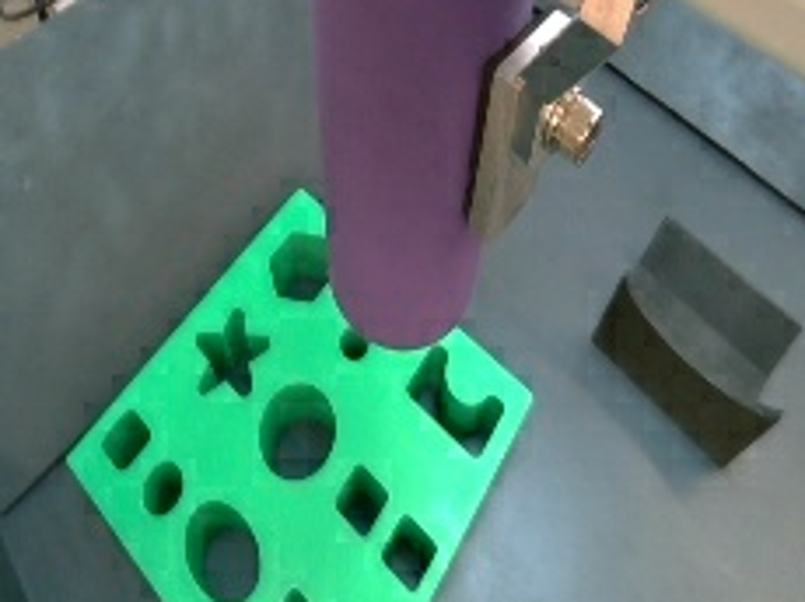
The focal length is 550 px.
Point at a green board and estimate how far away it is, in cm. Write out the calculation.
Pixel: (337, 477)
Edges: (163, 348), (436, 588)
Apparent size = sqrt((436 - 163)**2 + (588 - 348)**2) = 363 px
True size ~ 23.1 cm
Depth = focal length * true size / apparent size = 550 * 23.1 / 363 = 35.0 cm
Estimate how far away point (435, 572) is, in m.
0.34
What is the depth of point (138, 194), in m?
0.44
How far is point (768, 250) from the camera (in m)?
0.52
